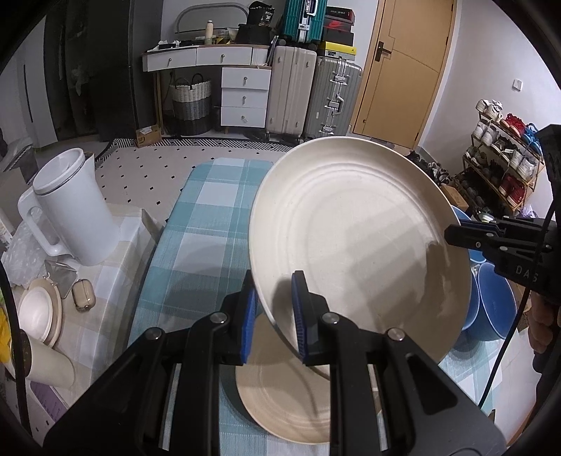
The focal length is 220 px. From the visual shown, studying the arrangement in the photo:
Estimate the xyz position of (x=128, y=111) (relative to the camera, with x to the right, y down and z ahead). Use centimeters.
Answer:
(-141.7, -107.4, 154.2)

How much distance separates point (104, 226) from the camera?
0.44 meters

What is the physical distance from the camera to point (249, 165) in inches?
25.81

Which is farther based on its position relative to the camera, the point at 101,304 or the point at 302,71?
the point at 302,71

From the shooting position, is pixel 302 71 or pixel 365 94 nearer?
pixel 302 71

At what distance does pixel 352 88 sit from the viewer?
1563 mm

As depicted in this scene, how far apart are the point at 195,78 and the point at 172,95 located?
1.025ft

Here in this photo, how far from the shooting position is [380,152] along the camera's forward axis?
0.634 feet

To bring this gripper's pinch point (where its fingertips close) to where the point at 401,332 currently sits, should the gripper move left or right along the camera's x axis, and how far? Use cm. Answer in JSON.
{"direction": "right", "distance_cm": 5.0}

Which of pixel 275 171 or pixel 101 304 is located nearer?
pixel 275 171

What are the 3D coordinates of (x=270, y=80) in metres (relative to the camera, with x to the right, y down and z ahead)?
(-0.034, -1.210, 1.566)

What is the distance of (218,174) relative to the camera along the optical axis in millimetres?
603

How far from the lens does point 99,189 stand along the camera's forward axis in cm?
42.2

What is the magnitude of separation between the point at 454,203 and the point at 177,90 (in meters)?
2.77

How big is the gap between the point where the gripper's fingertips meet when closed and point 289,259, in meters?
0.02

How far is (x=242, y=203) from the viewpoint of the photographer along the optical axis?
53.1 centimetres

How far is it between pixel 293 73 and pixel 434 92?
208.6 centimetres

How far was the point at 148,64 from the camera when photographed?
131.7cm

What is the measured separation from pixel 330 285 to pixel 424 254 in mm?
106

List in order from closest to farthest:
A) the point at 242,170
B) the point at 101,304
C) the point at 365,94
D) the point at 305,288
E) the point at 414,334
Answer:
the point at 305,288 → the point at 414,334 → the point at 101,304 → the point at 242,170 → the point at 365,94

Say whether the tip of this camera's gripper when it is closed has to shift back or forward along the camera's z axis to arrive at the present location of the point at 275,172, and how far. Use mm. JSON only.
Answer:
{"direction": "forward", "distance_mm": 26}

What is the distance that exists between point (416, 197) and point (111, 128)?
2.60m

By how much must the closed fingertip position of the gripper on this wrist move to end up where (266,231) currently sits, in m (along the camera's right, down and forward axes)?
(-0.005, -0.028, 0.016)

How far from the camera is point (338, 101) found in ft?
5.46

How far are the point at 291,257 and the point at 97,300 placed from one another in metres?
0.54

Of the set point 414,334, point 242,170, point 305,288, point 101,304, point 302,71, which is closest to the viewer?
point 305,288

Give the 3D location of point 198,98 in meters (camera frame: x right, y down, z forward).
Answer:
(-0.694, -1.141, 1.670)
